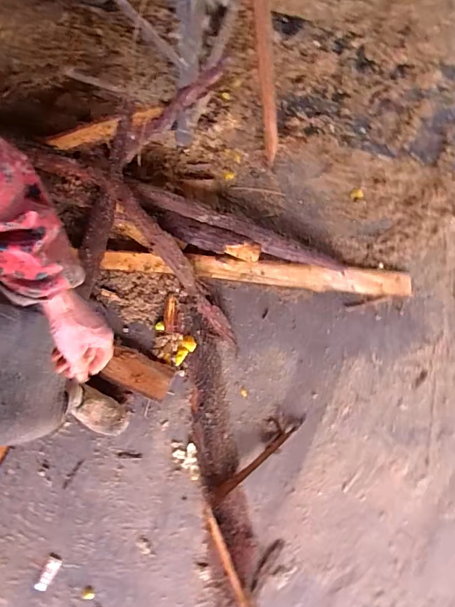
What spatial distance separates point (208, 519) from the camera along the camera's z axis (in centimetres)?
119.9

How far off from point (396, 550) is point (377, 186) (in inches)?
46.12

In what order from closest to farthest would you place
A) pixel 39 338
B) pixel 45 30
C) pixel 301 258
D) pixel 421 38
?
1. pixel 39 338
2. pixel 301 258
3. pixel 45 30
4. pixel 421 38

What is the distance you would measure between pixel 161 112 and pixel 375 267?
2.826ft

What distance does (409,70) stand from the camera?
1652 millimetres

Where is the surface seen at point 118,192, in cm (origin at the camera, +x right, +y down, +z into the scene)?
(-34.9, -35.2, 126.1)

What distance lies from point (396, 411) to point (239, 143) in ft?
3.44

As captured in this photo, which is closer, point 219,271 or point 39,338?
point 39,338

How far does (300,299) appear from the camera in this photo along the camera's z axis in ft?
4.48

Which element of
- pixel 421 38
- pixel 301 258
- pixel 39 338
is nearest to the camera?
pixel 39 338

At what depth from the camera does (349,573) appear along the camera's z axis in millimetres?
1222

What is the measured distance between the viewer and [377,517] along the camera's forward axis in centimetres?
127.6

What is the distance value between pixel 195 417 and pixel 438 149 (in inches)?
54.21

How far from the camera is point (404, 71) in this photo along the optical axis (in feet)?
5.46

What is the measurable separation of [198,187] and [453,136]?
1073 mm

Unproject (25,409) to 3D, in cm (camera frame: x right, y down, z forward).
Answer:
(-38.3, 19.7, 74.7)

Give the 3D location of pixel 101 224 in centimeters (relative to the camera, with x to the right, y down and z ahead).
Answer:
(-40.6, -25.5, 126.6)

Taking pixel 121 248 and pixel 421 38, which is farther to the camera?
pixel 421 38

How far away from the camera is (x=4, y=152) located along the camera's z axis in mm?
372

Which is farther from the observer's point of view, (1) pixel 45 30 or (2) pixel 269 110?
(1) pixel 45 30

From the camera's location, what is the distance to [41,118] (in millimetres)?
1480

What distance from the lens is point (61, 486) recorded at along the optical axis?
115.9 centimetres

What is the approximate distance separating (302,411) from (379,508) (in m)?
0.36
